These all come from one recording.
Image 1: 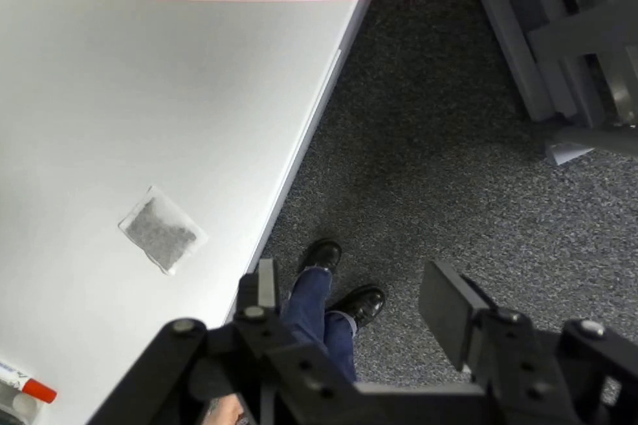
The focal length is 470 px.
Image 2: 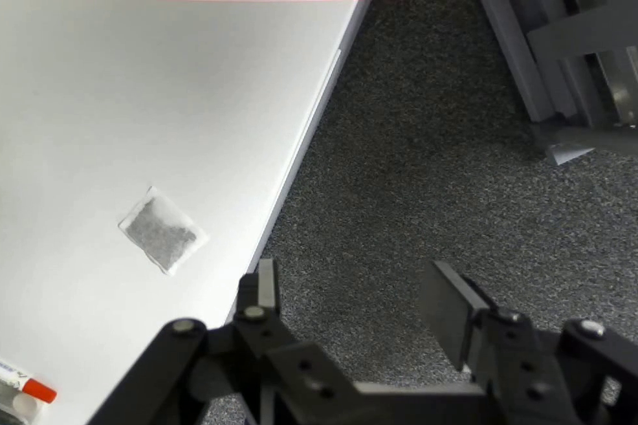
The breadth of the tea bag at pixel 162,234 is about 3.0 inches.
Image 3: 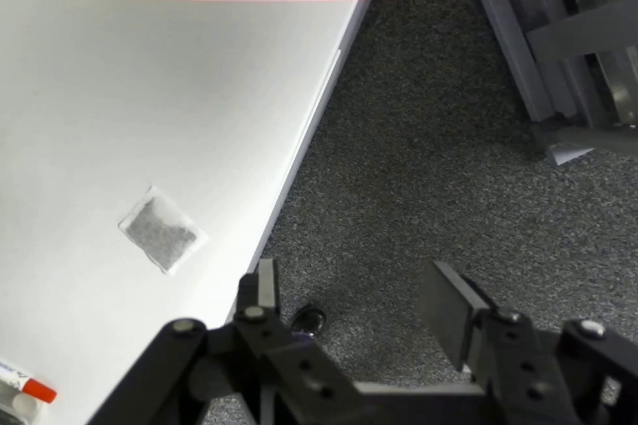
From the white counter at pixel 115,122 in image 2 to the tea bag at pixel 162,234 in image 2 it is 4.8 inches.
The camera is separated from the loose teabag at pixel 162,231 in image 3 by 19.5 inches.
